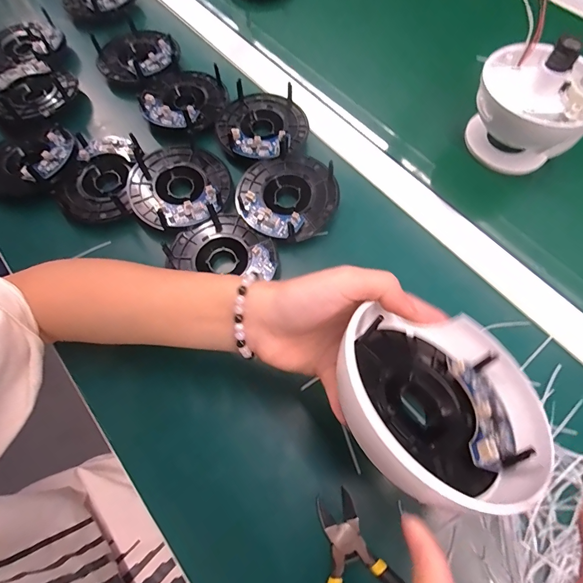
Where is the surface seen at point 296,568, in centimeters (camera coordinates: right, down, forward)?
(0.4, 19.6, 25.4)

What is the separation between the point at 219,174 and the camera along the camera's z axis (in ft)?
1.238

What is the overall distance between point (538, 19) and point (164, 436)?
535 mm

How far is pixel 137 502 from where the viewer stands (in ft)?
1.204

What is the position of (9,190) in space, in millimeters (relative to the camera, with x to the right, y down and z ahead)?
(-285, -103, 360)

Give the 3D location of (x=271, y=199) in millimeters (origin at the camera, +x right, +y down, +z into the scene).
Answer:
(-20, -95, 363)

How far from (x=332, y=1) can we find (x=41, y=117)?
773 mm

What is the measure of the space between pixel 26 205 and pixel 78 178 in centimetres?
6.8

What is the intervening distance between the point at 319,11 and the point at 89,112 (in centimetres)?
72.5

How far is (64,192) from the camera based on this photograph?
0.365m

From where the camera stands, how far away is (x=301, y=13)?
870 millimetres

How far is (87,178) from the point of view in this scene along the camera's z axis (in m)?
0.376

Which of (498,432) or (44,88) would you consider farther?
(44,88)

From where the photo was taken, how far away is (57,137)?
37.9cm

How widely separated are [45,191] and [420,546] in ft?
1.431

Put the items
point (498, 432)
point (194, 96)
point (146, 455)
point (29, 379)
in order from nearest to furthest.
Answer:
point (498, 432), point (29, 379), point (146, 455), point (194, 96)

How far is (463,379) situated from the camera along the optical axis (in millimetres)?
214

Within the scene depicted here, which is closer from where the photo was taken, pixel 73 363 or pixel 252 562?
pixel 252 562

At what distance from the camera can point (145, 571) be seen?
33.1 cm

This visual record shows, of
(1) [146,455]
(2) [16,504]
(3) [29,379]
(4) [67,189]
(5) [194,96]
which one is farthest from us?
(5) [194,96]

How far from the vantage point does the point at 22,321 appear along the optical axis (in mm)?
239

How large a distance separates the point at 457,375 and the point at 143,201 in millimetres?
320

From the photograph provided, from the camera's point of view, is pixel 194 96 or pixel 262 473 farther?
pixel 194 96
